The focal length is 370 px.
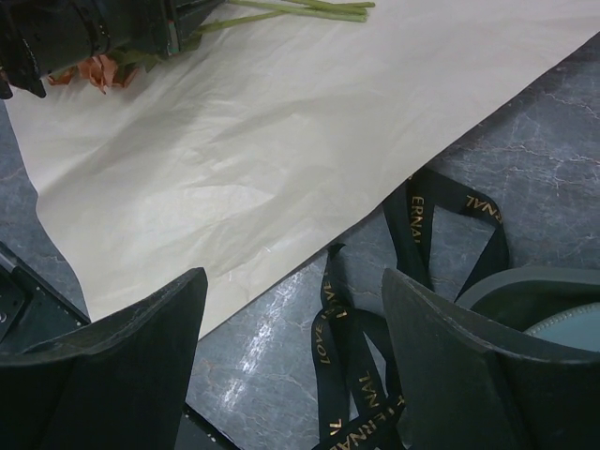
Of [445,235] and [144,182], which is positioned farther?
[144,182]

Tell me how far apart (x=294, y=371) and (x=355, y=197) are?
0.16 metres

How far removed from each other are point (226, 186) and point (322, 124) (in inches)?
4.39

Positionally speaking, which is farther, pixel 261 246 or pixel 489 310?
pixel 261 246

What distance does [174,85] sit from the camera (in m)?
0.42

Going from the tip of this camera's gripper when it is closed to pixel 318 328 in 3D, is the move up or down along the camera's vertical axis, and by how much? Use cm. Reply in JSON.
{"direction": "down", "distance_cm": 6.0}

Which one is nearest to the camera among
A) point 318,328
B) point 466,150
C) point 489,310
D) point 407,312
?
point 407,312

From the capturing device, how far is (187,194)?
0.38 metres

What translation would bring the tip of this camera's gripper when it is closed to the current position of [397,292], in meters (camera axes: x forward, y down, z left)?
(-0.023, 0.002, -0.036)

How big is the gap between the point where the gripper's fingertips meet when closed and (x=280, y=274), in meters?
0.18

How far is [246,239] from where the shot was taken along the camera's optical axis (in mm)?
347

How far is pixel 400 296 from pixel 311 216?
21.3 centimetres

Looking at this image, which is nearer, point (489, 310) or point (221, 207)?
point (489, 310)

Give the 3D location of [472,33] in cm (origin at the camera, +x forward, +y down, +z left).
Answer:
(32.8, -17.4, -15.7)

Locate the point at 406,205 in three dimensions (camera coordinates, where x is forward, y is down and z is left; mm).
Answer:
(311, -17, -92)

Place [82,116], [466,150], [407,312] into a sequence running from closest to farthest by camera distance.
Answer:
[407,312] → [466,150] → [82,116]

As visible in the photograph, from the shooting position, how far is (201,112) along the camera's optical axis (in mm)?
396

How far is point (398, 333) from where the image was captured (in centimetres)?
12.5

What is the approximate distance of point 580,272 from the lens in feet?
0.71

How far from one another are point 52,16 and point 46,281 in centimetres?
28.0

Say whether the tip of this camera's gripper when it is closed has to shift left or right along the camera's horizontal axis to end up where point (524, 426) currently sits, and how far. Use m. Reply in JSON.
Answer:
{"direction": "right", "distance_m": 0.040}

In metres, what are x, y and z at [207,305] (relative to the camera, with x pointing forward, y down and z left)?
(0.346, 0.075, 0.086)

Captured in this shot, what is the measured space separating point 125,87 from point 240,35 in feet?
0.51

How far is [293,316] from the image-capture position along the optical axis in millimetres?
322

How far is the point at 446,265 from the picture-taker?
29.5cm

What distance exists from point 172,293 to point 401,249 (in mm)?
229

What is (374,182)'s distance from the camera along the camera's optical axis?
32.5cm
